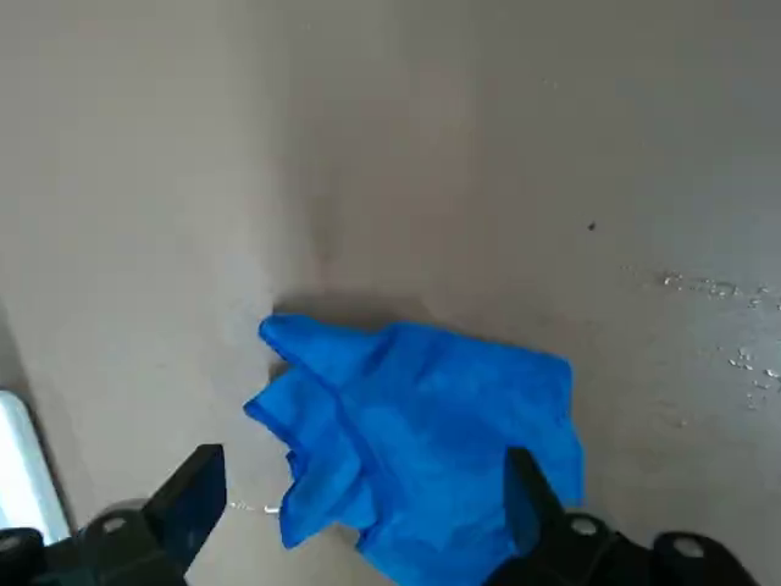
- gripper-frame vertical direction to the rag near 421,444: down
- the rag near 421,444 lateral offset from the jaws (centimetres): right: 2.0
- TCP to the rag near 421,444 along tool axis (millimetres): 53
